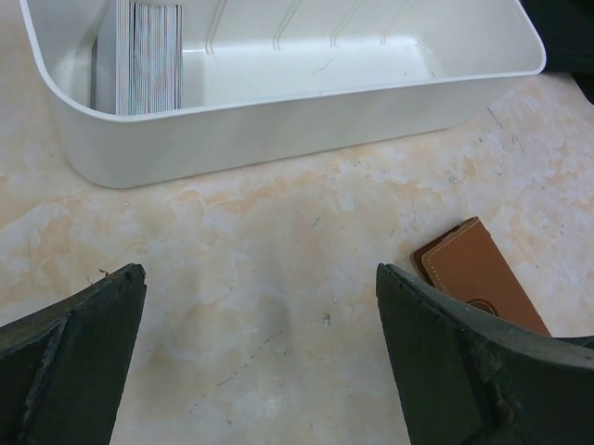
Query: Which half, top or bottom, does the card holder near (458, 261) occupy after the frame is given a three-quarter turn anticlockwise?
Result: bottom
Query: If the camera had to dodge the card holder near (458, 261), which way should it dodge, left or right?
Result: left
